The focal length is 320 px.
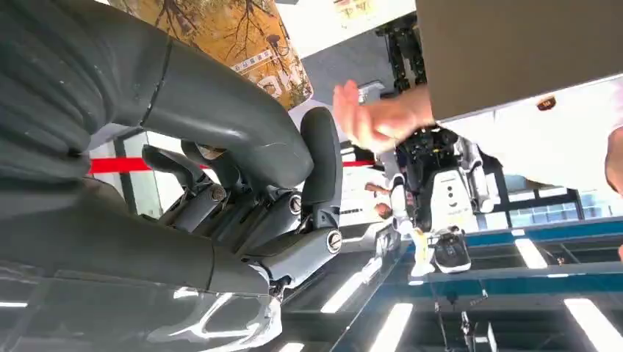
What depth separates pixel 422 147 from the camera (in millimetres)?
2033

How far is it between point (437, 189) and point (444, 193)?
0.168 feet

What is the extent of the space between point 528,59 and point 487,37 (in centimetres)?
3.6

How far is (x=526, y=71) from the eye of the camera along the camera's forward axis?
223 mm

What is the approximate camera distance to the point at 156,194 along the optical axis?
3344mm

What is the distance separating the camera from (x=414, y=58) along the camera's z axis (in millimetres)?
2159

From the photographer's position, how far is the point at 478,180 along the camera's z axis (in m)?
2.074

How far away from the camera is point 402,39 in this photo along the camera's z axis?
7.061ft

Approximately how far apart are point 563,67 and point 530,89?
2.3cm

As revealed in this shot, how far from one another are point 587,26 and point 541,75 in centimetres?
4.1

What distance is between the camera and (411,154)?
6.757 ft

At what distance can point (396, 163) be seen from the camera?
2019mm

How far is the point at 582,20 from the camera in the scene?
0.213 m

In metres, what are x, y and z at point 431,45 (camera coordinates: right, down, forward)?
(0.100, -0.112, 0.265)

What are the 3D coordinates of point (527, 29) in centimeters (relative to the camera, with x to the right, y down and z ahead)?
(15.6, -10.9, 22.9)

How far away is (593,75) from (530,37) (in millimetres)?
49

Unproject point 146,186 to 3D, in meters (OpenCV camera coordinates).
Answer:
(-1.760, 0.084, 3.366)
